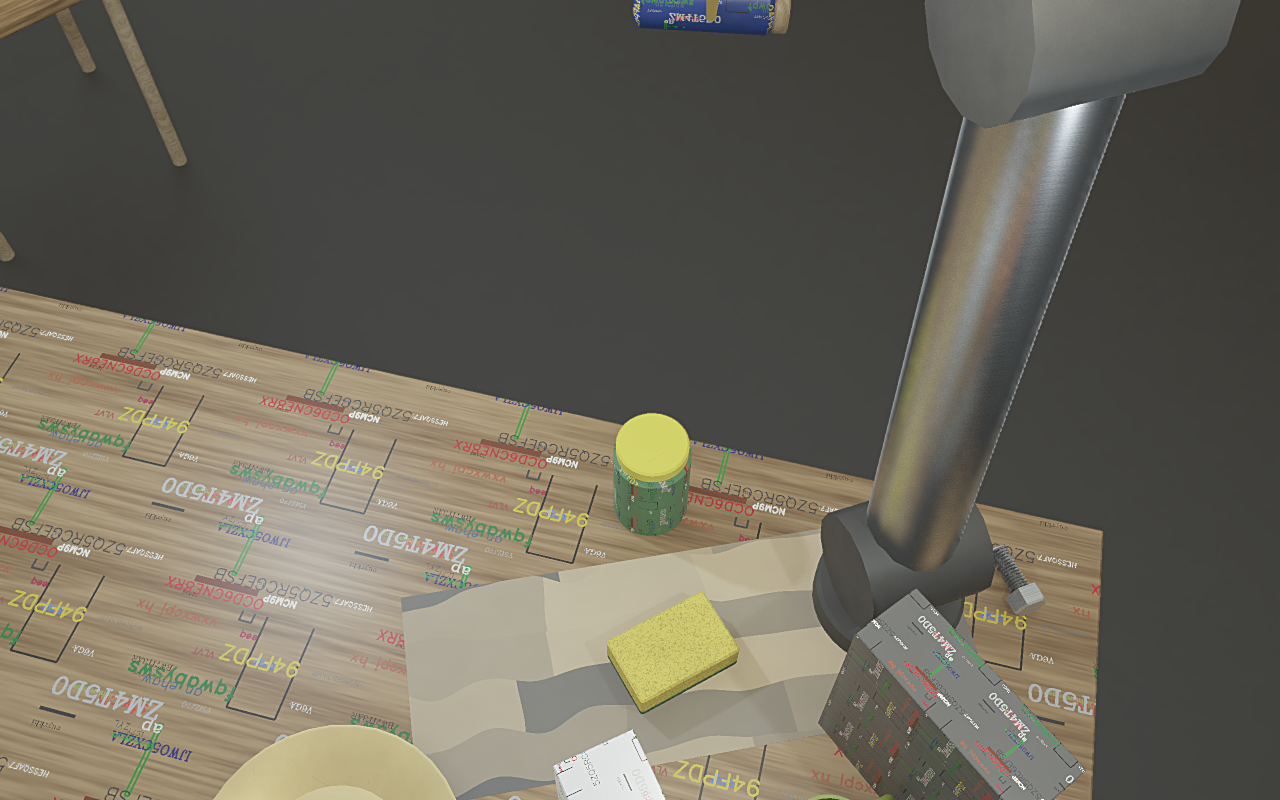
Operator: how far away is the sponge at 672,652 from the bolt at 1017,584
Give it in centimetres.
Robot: 34.1
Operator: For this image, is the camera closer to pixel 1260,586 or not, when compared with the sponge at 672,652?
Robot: no
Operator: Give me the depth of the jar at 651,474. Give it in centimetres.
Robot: 109.0
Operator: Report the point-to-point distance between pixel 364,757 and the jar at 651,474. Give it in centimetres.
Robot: 35.7
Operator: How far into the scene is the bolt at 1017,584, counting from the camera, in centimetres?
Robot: 114.0
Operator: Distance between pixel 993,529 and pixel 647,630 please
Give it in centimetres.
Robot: 37.3
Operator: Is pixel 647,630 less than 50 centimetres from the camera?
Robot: no
